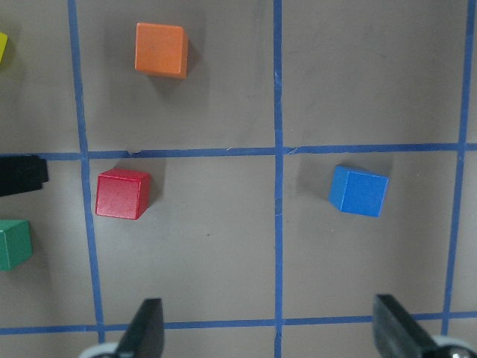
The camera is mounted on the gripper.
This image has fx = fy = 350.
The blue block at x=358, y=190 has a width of 6 centimetres.
